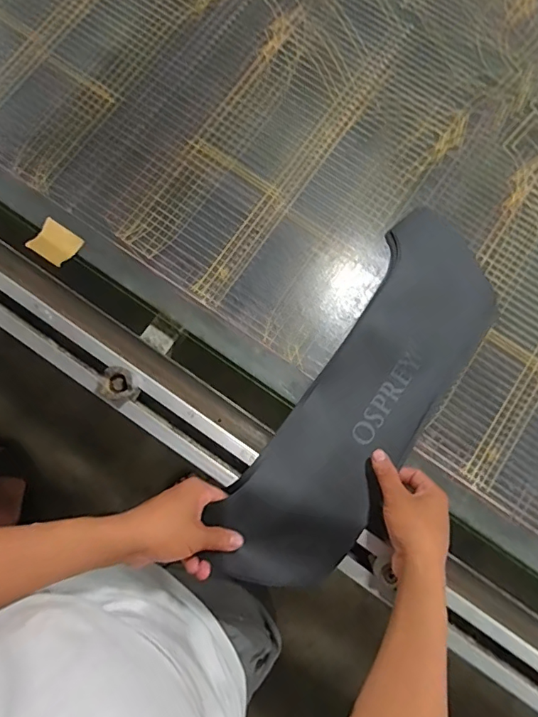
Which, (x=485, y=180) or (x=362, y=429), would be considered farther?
(x=485, y=180)

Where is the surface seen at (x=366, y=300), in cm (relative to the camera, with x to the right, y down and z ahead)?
(12.3, -7.3, 59.5)

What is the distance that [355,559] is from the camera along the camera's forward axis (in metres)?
0.526

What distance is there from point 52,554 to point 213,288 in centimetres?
33.7

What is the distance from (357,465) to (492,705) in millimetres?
1329

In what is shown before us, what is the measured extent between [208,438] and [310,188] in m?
0.350

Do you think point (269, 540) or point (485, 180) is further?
point (485, 180)

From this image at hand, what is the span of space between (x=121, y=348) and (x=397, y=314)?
0.344 metres

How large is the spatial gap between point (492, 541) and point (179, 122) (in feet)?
2.171

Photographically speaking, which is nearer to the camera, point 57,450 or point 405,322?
point 405,322

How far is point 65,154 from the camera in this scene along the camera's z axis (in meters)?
0.623

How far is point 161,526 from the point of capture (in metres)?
0.438

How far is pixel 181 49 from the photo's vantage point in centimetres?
65.2

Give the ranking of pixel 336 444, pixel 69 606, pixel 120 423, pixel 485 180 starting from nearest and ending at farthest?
pixel 69 606, pixel 336 444, pixel 485 180, pixel 120 423

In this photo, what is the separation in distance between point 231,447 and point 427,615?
9.83 inches

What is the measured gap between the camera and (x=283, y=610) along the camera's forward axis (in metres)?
1.315

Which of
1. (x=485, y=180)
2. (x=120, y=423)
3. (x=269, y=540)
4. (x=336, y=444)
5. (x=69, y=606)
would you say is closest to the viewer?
(x=69, y=606)

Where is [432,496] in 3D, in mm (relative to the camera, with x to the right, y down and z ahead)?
(169, 142, 489)

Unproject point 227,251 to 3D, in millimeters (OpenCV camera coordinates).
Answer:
(-54, -138, 605)

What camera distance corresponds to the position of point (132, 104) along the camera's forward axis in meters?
0.635

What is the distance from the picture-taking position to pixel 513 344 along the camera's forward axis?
591 mm

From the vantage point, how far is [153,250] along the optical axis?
1.982 feet

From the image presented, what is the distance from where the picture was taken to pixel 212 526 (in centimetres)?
48.9
